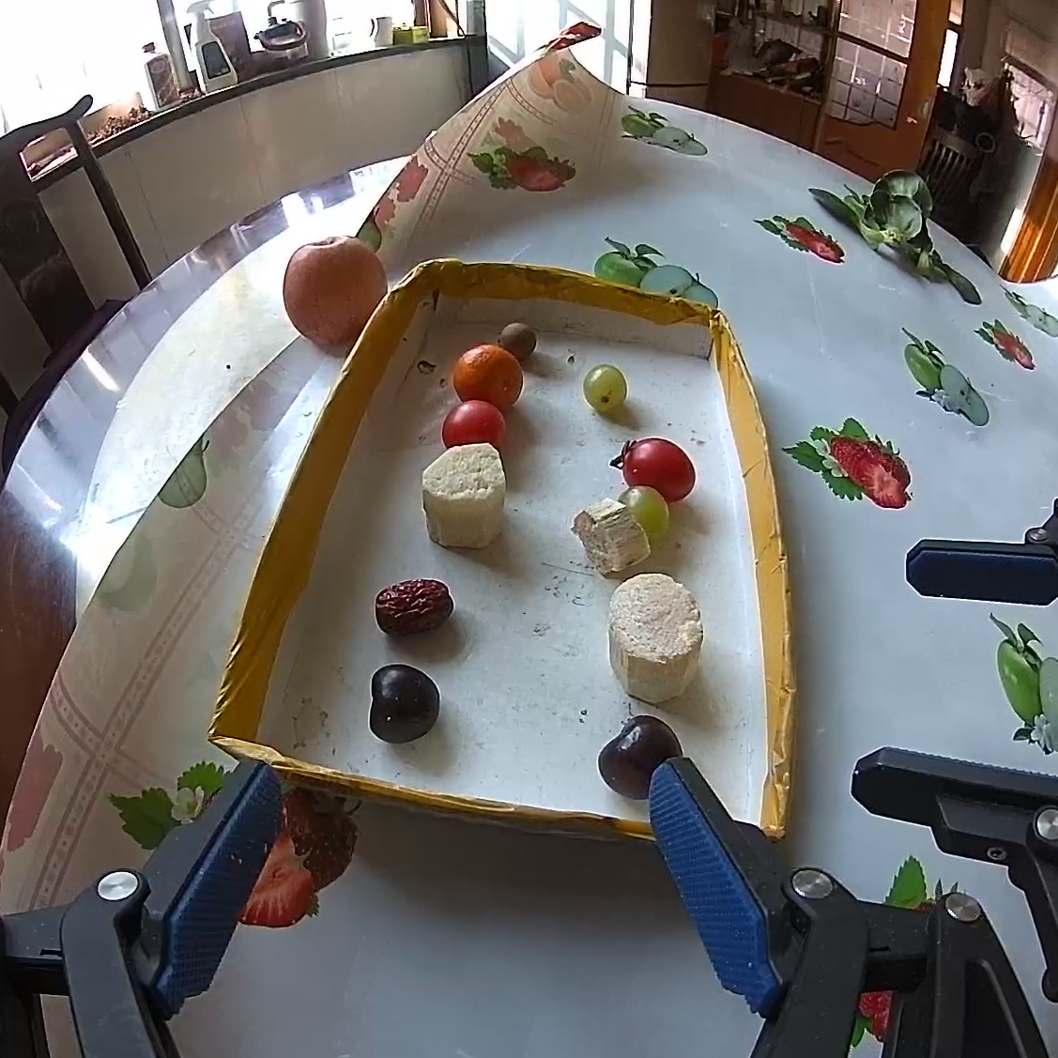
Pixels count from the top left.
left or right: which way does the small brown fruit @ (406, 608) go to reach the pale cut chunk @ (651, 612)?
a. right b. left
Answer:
a. right
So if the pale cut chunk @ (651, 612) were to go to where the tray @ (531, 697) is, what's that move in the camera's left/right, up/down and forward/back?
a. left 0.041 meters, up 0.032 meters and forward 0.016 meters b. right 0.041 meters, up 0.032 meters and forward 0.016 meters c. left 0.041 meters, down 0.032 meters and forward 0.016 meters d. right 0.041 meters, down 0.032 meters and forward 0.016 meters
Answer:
c. left 0.041 meters, down 0.032 meters and forward 0.016 meters
